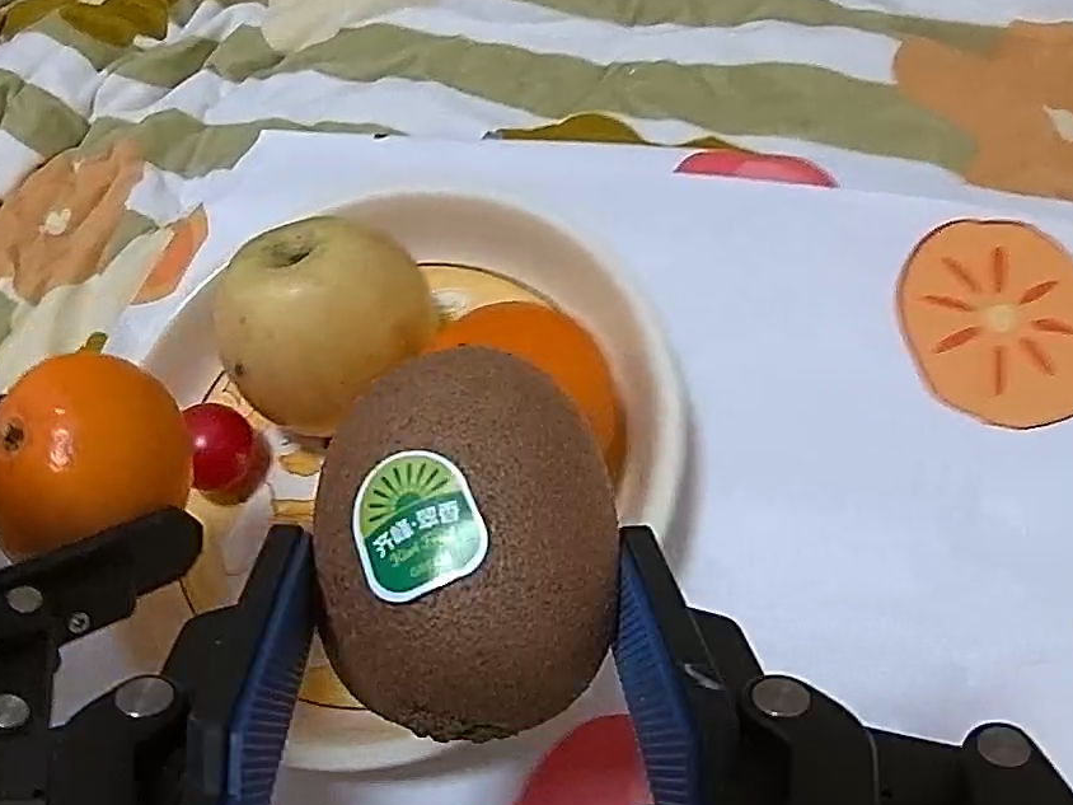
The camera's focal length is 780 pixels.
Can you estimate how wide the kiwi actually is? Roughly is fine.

44 mm

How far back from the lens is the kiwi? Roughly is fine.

101 mm

